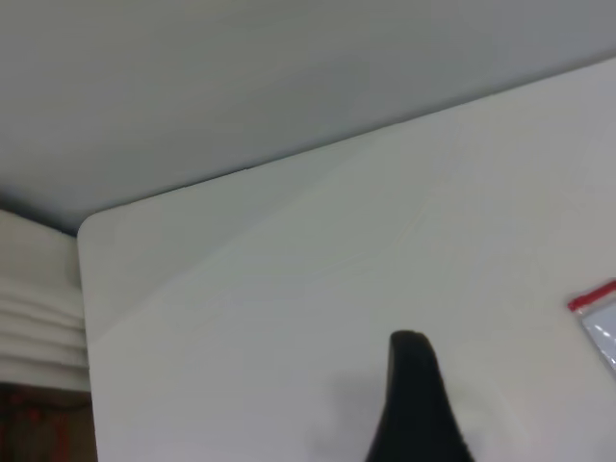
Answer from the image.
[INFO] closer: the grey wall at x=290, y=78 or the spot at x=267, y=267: The grey wall at x=290, y=78.
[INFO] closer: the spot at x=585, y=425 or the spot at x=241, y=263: The spot at x=585, y=425.
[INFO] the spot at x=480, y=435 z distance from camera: 612mm.
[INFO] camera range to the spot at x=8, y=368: 669mm.
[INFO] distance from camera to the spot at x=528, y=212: 670mm.
